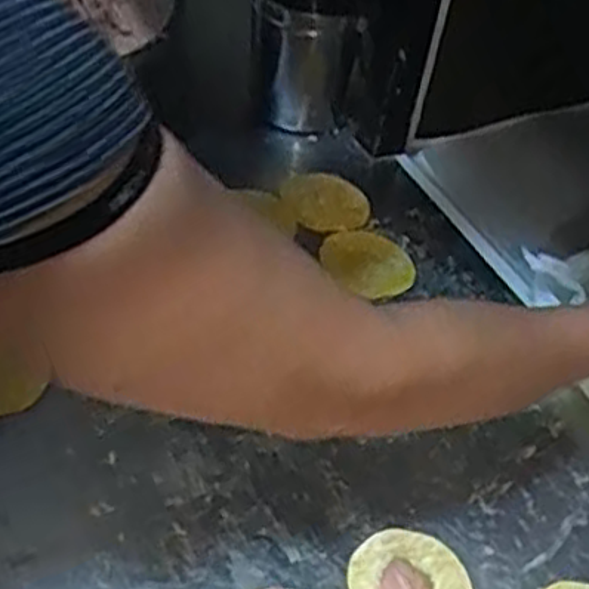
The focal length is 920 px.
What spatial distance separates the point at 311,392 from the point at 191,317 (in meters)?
0.085

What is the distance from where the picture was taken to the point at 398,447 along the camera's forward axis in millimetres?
653

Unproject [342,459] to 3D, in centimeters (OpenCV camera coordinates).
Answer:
(3.4, 11.6, 63.8)

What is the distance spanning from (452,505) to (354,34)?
16.97 inches

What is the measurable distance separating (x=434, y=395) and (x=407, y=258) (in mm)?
357

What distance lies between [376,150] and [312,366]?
20.70 inches

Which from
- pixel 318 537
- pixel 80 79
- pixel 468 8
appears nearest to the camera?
pixel 80 79

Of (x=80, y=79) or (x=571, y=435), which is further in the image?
(x=571, y=435)

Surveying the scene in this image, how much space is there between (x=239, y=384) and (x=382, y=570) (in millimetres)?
245

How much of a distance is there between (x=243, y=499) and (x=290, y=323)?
263 mm

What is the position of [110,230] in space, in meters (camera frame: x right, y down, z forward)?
(-0.063, -0.022, 0.316)

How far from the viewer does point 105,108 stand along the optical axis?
1.240ft

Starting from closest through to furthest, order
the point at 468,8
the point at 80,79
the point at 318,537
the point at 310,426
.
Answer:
the point at 80,79
the point at 310,426
the point at 318,537
the point at 468,8

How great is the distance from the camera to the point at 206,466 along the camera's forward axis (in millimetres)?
624

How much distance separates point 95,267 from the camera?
323mm

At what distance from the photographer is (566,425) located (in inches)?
27.05

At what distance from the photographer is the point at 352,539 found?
0.594 metres

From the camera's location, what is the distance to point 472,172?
3.050ft

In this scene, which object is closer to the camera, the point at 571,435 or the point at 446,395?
the point at 446,395

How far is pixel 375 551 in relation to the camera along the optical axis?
589 mm

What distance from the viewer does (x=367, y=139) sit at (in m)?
0.884

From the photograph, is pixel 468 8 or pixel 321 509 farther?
pixel 468 8

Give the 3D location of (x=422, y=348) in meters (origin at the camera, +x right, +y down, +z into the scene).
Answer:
(0.061, 0.026, 0.436)
